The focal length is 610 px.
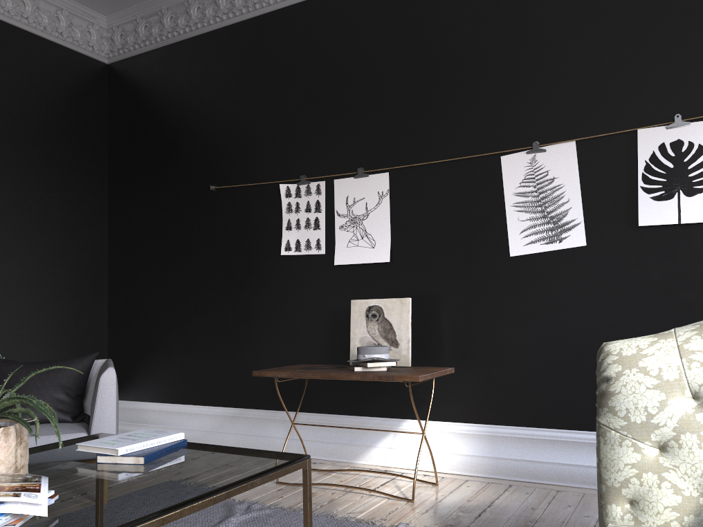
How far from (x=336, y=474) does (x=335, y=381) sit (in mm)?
695

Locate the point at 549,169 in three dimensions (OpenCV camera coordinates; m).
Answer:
(1.24, -0.59, 3.84)

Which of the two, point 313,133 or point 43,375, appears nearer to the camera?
point 43,375

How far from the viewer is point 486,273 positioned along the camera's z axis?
400cm

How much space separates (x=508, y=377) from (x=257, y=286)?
2.11 meters

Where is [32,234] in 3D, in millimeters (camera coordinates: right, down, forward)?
(-2674, -246, 5147)

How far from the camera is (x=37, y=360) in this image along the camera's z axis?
5105mm

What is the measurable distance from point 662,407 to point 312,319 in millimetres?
3080

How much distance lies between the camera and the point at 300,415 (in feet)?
15.2

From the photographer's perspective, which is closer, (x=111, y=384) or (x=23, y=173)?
(x=111, y=384)

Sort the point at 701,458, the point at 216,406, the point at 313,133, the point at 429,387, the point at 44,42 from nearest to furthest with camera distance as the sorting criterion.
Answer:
1. the point at 701,458
2. the point at 429,387
3. the point at 313,133
4. the point at 216,406
5. the point at 44,42

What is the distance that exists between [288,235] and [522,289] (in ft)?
6.08

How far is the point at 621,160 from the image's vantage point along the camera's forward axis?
3647 millimetres

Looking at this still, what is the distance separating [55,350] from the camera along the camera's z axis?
5.26 metres

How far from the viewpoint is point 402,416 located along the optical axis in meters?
4.23

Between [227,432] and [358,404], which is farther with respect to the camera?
[227,432]

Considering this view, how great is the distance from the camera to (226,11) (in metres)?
5.17

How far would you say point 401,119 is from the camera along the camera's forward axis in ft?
14.3

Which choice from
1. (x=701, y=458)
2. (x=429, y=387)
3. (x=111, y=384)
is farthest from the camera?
(x=429, y=387)

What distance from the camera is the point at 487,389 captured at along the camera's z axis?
3947mm

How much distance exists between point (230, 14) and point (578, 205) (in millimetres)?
3275

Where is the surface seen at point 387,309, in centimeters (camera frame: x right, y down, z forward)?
(24, 30, 401)

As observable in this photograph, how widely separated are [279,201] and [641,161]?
2594 millimetres
